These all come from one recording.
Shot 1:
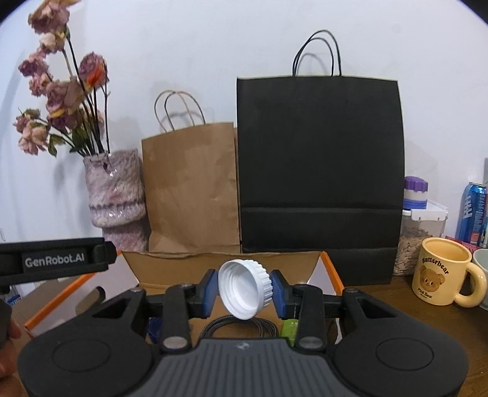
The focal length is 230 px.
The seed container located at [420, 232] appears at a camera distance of 29.7 cm.
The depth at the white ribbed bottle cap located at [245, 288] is 13.7 cm.
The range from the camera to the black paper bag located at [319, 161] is 31.1 cm.
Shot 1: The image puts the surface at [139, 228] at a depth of 45.8 cm.
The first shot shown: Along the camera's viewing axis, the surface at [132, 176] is 42.2 cm out.
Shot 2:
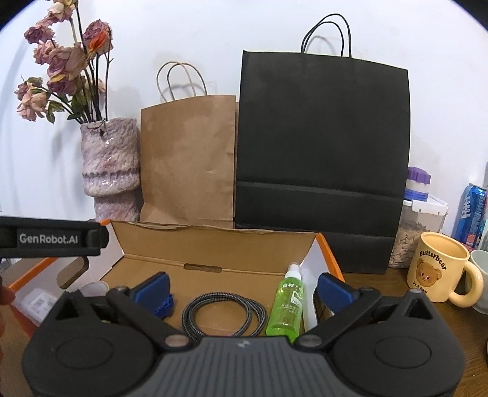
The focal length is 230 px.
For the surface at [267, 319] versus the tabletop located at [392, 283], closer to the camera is the surface at [267, 319].
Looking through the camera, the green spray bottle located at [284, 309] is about 21.8 cm away.
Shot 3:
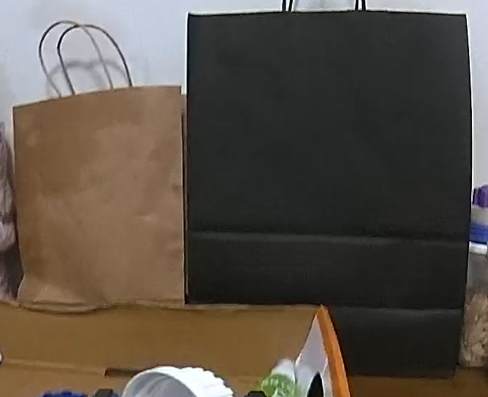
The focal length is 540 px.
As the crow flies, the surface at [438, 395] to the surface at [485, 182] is 24.6 cm.
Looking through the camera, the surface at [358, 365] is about 46.9 cm away.
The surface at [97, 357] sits 46.6 cm from the camera.
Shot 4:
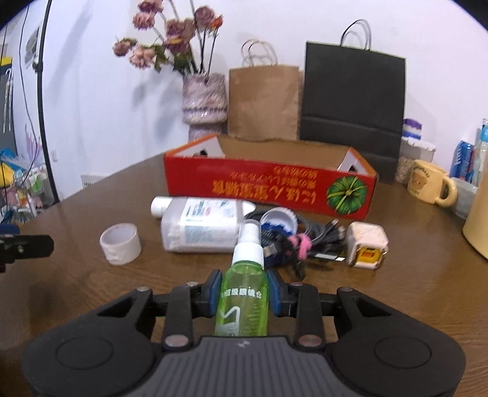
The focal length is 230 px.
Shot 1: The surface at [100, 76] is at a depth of 24.5 cm.
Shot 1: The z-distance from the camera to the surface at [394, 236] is 29.9 cm.
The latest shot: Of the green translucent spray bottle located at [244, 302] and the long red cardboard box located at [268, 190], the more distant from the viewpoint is the long red cardboard box.
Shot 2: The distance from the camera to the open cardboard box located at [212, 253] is 32.4 cm.
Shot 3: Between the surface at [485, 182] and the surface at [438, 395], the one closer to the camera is the surface at [438, 395].
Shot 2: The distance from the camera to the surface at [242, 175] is 31.8 cm.
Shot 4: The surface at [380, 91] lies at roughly 39.1 cm from the camera.
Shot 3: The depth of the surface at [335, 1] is 55.3 cm.
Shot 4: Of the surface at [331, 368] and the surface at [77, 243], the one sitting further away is the surface at [77, 243].
